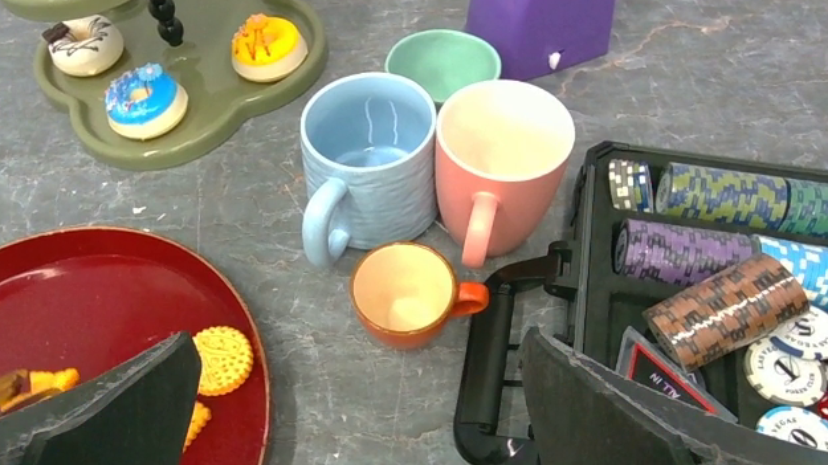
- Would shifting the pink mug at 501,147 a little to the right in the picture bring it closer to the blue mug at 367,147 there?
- No.
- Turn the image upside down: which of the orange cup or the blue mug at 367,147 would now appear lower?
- The blue mug.
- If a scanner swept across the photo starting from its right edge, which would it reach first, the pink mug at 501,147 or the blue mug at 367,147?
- The pink mug.
